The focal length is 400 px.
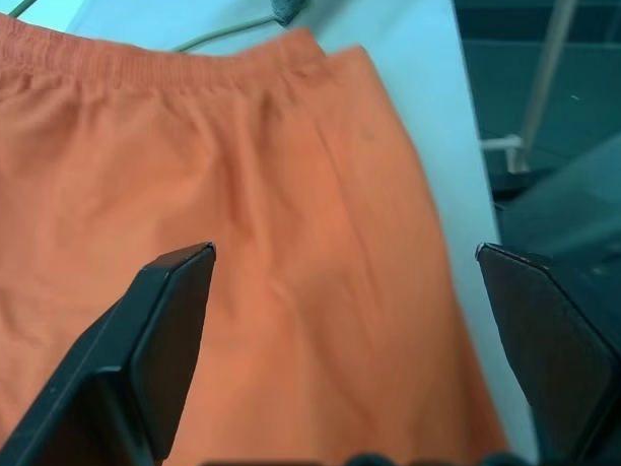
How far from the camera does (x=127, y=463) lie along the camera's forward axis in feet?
0.211

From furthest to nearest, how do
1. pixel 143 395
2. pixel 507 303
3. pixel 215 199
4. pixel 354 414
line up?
pixel 215 199 > pixel 354 414 > pixel 507 303 > pixel 143 395

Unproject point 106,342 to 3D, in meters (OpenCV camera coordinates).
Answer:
(-0.032, 0.017, 0.063)

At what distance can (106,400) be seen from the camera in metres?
0.059

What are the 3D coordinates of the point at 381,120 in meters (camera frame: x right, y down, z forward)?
(0.036, -0.057, 0.203)

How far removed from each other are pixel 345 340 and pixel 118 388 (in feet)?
0.350

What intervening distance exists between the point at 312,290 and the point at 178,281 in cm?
9.3

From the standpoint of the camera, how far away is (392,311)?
6.20 inches

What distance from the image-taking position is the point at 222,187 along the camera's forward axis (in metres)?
0.199

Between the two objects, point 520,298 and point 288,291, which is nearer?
point 520,298

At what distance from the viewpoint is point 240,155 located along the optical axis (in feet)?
0.669

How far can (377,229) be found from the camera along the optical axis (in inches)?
6.85

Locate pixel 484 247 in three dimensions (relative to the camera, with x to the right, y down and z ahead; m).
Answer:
(0.045, 0.004, 0.103)

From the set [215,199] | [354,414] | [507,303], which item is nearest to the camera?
[507,303]

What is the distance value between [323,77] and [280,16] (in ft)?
0.328

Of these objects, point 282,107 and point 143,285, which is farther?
point 282,107

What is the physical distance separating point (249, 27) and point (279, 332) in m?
0.247

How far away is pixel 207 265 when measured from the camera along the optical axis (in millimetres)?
95

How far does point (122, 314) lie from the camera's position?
0.222 ft

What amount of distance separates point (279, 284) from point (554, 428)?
0.374 feet

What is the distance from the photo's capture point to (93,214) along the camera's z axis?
209mm

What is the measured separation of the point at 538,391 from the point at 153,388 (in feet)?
0.233
